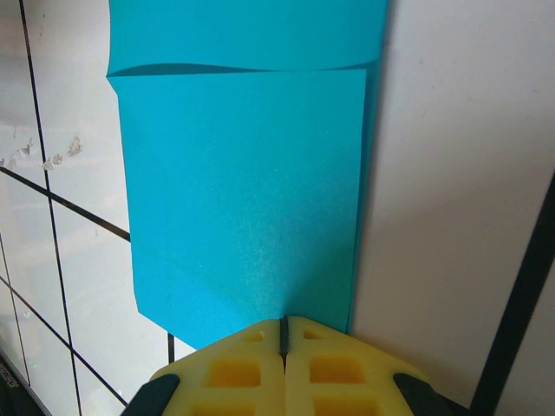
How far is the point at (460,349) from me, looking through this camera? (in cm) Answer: Roughly 6.9 cm.
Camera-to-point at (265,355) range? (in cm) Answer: 7.0 cm or so.
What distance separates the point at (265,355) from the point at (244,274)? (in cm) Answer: They're about 3.2 cm apart.
